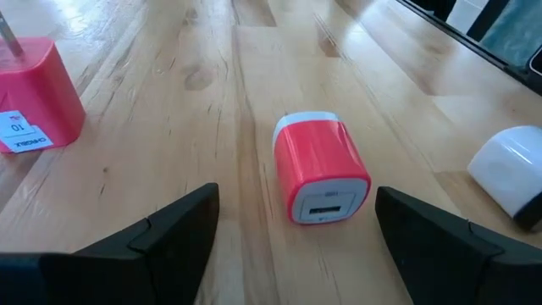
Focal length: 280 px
You're looking through the wrist camera. How would you move to aim straight at the red-and-white adapter?
[A] 0cm to the right, then 2cm down
[B] 0cm to the right, then 2cm up
-> [B] 0cm to the right, then 2cm up
